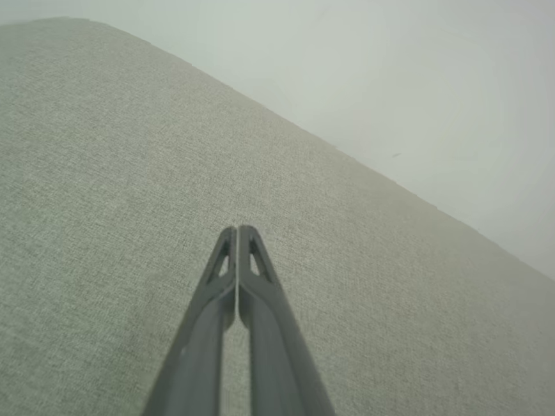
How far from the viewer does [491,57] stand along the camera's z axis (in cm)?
56.7

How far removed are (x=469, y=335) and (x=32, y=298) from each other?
1.060 feet

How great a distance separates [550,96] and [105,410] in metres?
0.778

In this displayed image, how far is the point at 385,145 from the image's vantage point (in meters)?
0.659

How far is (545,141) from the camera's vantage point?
0.636 meters

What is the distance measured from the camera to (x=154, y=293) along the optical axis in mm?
162

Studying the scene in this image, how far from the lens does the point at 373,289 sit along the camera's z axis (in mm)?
252

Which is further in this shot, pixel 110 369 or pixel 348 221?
pixel 348 221

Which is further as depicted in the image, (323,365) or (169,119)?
(169,119)

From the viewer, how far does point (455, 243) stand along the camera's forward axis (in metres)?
0.416

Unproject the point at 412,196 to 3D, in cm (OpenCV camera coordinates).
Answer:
(18.9, -1.6, 46.8)

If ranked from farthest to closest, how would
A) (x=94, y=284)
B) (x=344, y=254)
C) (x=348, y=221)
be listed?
1. (x=348, y=221)
2. (x=344, y=254)
3. (x=94, y=284)

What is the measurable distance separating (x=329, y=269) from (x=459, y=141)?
53.8 cm

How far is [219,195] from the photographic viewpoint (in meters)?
0.236

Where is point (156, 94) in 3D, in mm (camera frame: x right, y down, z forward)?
(-120, -114, 302)

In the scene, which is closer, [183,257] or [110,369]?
[110,369]

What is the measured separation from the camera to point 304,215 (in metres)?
0.273

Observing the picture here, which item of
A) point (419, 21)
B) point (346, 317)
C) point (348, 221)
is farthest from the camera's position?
point (419, 21)

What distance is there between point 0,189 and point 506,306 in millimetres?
465

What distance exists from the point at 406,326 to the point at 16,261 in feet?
0.855

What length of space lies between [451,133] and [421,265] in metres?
0.422

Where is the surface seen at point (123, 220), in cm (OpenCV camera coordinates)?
(-9.5, 0.8, 18.1)

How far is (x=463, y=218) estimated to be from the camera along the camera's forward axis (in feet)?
2.414
